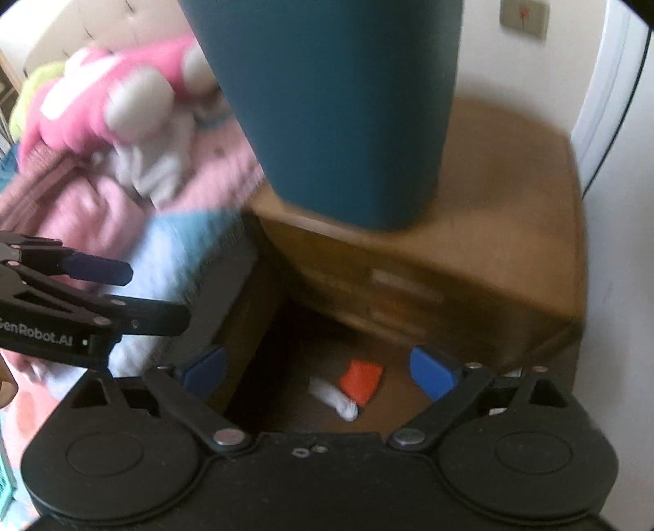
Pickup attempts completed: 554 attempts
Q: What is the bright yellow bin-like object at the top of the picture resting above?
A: It's dark teal, not yellow, and appears above the wooden nightstand.
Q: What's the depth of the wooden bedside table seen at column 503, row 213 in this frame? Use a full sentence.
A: Along the camera's viewing axis, the wooden bedside table seen at column 503, row 213 is 30.1 centimetres out.
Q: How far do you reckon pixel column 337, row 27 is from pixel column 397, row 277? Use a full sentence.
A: The segment joining pixel column 337, row 27 and pixel column 397, row 277 has a length of 29.4 centimetres.
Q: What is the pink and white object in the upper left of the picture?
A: It is a plush stuffed toy lying on the bed.
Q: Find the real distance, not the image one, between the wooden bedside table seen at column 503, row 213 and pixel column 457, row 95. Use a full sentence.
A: A straight line from the wooden bedside table seen at column 503, row 213 to pixel column 457, row 95 would be 29.4 centimetres long.
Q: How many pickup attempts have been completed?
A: 554 attempts
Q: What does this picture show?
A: A black gripper is in a bedroom with a bed holding a pink stuffed toy, a wooden nightstand, a dark teal bin-like object, and small red and white items on the floor.
